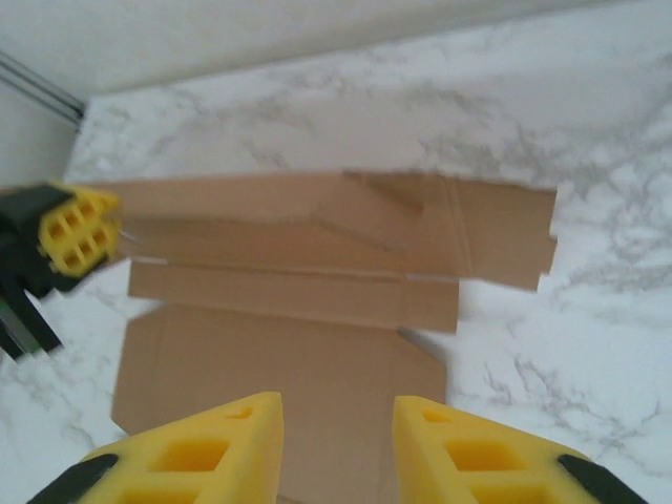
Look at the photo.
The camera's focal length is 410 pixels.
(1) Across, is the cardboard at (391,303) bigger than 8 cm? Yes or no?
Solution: no
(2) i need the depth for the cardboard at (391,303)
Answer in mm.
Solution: 366 mm
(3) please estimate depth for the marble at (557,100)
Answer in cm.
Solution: 37.2 cm
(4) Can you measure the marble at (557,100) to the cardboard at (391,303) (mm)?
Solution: 238 mm
